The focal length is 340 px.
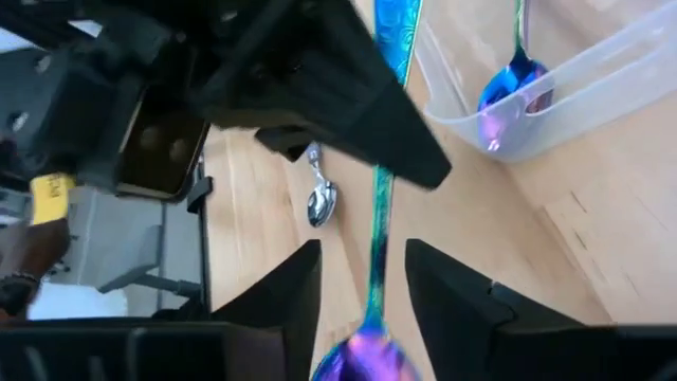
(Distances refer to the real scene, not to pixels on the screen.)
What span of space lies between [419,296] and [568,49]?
0.21 metres

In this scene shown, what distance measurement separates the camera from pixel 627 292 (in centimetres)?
16.6

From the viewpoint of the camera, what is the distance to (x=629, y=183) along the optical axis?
17.7 centimetres

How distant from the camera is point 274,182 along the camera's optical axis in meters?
0.38

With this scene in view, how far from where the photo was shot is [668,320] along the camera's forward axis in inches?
6.10

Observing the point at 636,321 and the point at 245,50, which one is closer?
the point at 245,50

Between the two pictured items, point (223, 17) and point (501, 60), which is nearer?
point (223, 17)

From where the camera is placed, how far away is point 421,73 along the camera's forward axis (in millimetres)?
289

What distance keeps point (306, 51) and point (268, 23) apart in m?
0.02

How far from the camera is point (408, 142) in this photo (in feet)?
0.39

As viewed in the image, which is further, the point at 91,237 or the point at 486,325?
the point at 91,237

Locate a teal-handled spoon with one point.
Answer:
(378,201)

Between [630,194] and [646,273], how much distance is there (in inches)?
1.58

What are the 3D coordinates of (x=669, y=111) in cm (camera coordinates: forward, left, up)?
(17.5, -17.2, 4.2)

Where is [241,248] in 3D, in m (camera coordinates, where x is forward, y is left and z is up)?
(0.383, 0.105, -0.062)

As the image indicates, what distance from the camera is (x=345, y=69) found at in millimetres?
115

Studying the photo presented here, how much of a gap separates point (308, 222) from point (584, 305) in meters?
0.22

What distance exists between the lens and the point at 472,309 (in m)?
0.07
